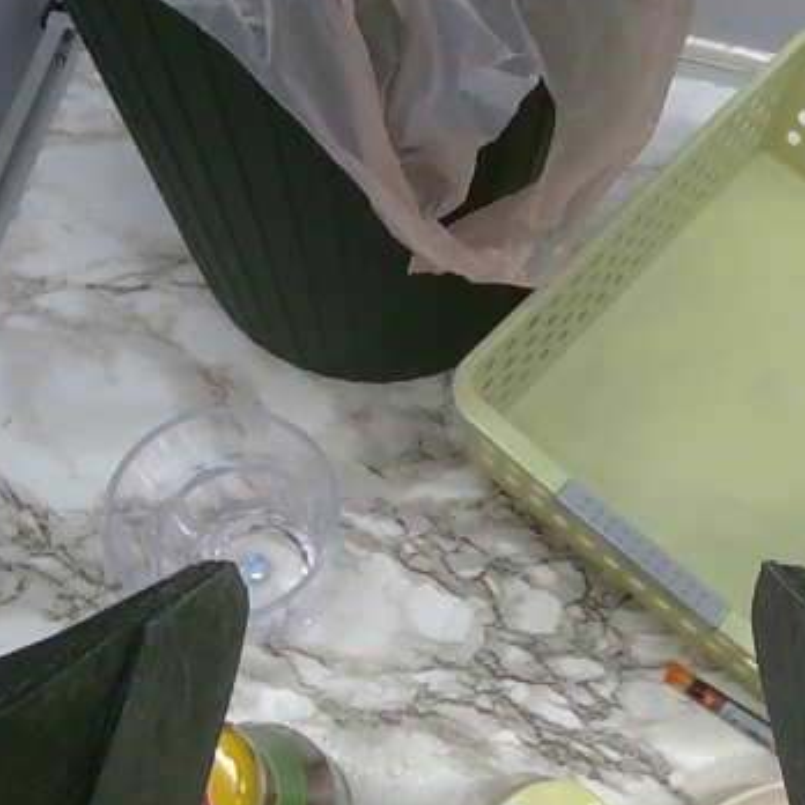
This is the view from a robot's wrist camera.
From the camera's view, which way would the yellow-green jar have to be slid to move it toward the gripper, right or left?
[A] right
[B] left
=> [A]
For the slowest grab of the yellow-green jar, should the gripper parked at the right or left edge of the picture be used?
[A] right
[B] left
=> [A]
